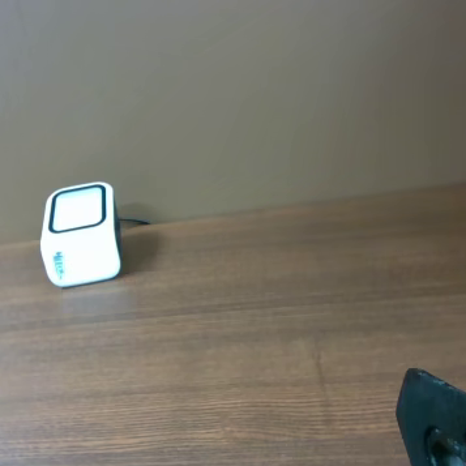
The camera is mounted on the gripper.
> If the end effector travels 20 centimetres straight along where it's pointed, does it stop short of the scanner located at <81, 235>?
Yes
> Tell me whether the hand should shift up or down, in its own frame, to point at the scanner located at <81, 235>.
Down
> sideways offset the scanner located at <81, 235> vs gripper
Left 13.6 centimetres
